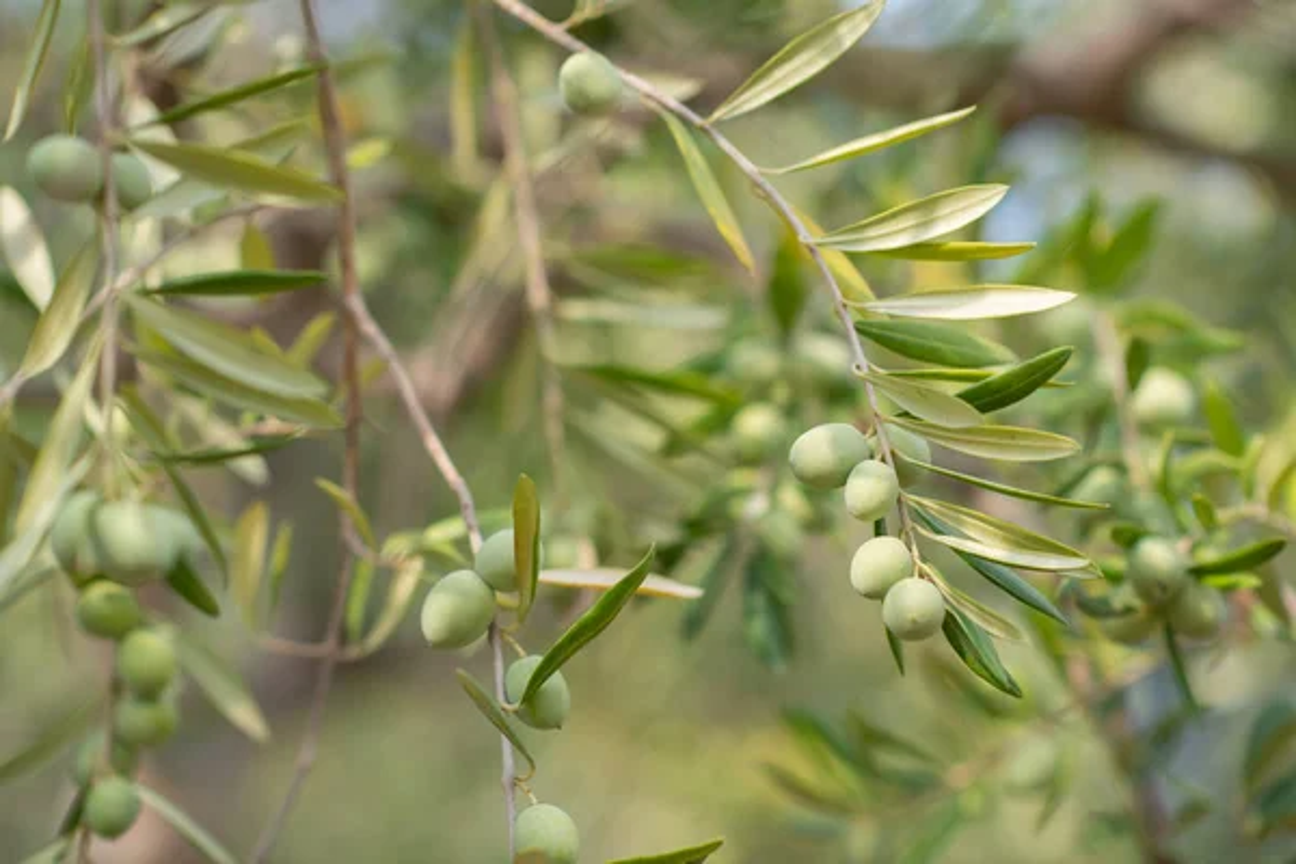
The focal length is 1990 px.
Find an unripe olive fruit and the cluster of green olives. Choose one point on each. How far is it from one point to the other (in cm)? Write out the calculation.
Unripe olive fruit: at (130, 543), depth ≈ 45.8 cm
Cluster of green olives: at (141, 646), depth ≈ 52.2 cm
Gap across the image ≈ 3.4 cm
Depth gap = 52.2 - 45.8 = 6.4 cm
Total distance = sqrt(gap across the image^2 + depth gap^2) = sqrt(3.4^2 + 6.4^2) = 7.2 cm
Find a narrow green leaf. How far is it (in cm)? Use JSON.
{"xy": [238, 171], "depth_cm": 48.5}
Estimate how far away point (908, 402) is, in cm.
47.1
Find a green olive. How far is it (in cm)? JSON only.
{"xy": [76, 536], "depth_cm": 47.0}
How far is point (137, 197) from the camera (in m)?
0.501
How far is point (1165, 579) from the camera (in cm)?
55.2
